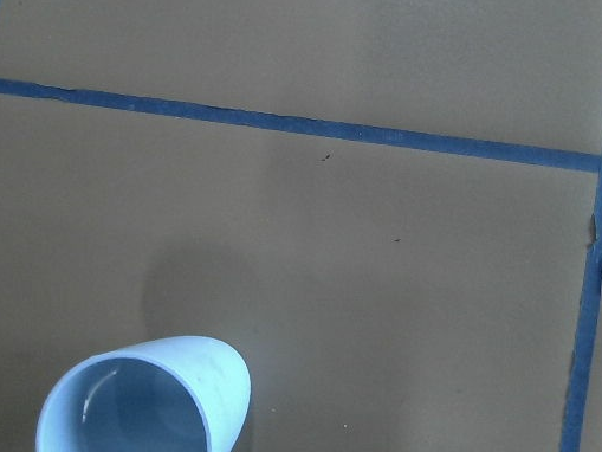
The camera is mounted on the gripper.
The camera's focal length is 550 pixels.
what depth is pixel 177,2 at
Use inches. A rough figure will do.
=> ~14 in
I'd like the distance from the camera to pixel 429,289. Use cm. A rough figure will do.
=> ~31 cm
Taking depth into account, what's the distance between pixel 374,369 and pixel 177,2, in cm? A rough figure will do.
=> ~26 cm
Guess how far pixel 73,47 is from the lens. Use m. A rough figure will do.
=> ~0.36 m
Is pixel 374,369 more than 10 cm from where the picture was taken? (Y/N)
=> Y
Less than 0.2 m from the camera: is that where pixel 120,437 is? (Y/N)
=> N
